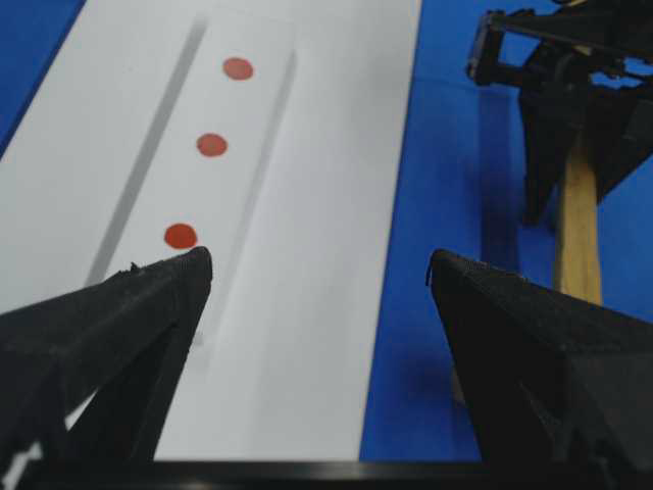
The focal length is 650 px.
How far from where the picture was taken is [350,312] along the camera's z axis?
347 millimetres

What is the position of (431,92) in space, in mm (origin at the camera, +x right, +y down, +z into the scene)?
(78, -101, 439)

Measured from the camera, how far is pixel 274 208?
37.2 cm

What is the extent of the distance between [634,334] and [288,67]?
0.351 metres

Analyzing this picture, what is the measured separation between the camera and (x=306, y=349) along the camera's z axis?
0.333 metres

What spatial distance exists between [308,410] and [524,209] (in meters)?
0.188

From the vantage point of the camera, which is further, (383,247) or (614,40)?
(383,247)

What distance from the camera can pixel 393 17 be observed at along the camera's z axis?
0.468 m

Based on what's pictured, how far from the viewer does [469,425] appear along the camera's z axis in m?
0.327

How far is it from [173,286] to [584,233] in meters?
0.248

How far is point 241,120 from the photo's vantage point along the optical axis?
1.241 ft

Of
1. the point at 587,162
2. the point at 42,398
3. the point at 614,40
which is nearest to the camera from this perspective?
the point at 42,398

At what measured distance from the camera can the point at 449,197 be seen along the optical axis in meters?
0.397

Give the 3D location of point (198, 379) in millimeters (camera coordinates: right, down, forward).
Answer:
(-57, 67, 318)

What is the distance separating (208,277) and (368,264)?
208mm

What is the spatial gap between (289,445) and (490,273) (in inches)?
7.84

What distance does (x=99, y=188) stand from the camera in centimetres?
36.4

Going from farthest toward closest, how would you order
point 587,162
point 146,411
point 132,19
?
point 132,19, point 587,162, point 146,411

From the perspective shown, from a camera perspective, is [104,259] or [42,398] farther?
[104,259]

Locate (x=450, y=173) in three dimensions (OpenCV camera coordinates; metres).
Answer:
(0.084, -0.043, 0.407)

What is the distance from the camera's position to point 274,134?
0.397 meters

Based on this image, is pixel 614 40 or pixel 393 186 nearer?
pixel 614 40

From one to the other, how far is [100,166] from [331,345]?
166 millimetres
